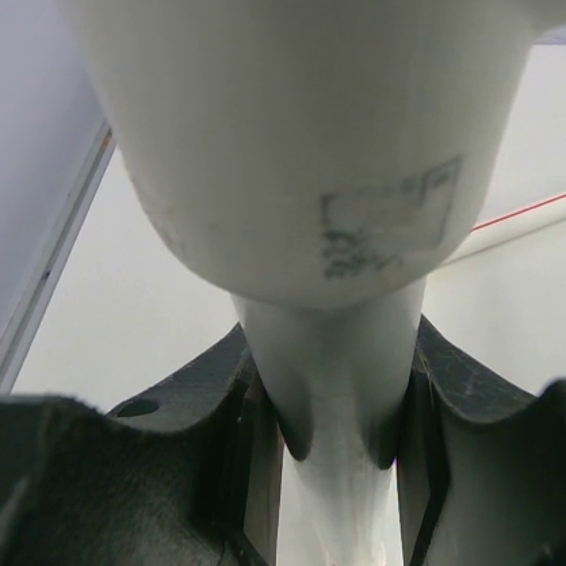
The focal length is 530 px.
If this picture were rotated 90 degrees counterclockwise, which of the white pipe at [339, 485] or the elbow fitting at [309, 119] would be further left? Answer: the elbow fitting
Suppose someone stood far beyond both objects, looking straight back toward the camera. Which would be farther from them, the white pipe at [339, 485] or the elbow fitting at [309, 119]? Answer: the elbow fitting
Suppose the image is mirrored top-to-bottom; is the elbow fitting at [309, 119] then positioned higher in it than the white pipe at [339, 485]? Answer: no
If you set aside whichever of the elbow fitting at [309, 119] and the white pipe at [339, 485] is farther from the camera, is the white pipe at [339, 485] what remains? Answer: no
